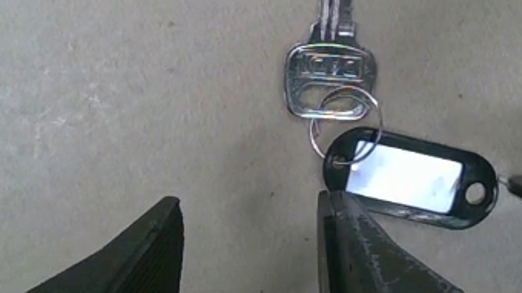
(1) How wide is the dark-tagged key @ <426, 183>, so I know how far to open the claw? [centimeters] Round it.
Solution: 2
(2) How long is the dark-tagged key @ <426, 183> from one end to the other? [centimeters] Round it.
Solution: 5
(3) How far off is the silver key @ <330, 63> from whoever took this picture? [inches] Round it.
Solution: 7
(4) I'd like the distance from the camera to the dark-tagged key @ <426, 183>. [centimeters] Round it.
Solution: 18
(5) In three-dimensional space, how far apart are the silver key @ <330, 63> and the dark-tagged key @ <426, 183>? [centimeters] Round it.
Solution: 4
